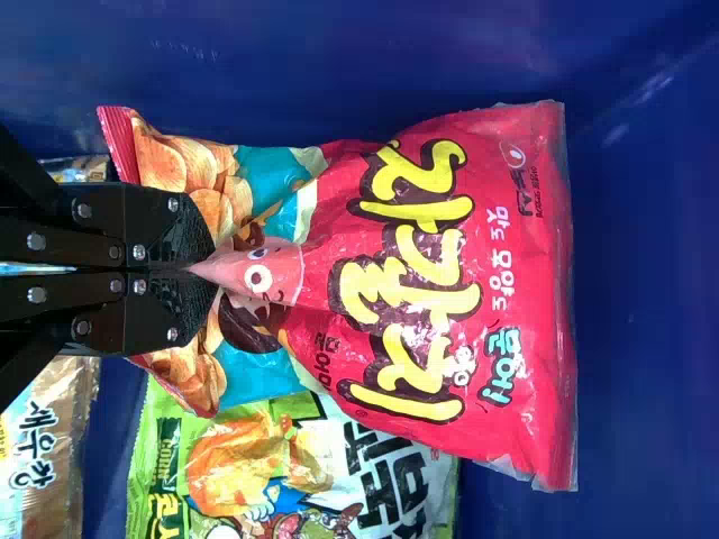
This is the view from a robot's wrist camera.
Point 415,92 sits 21.9 centimeters from the camera.
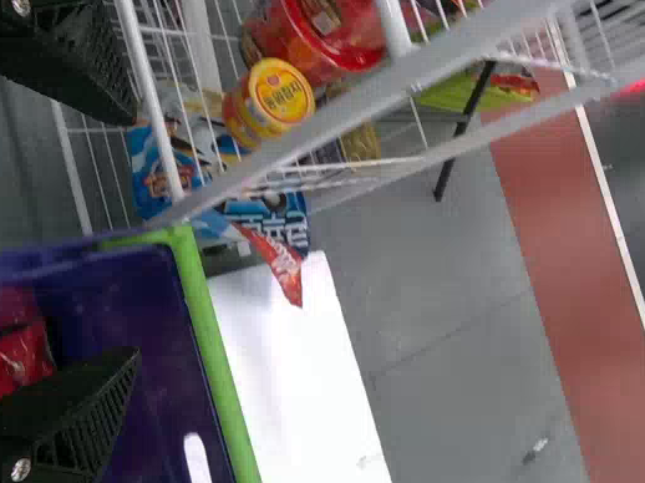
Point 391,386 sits 107.0 centimeters from the camera.
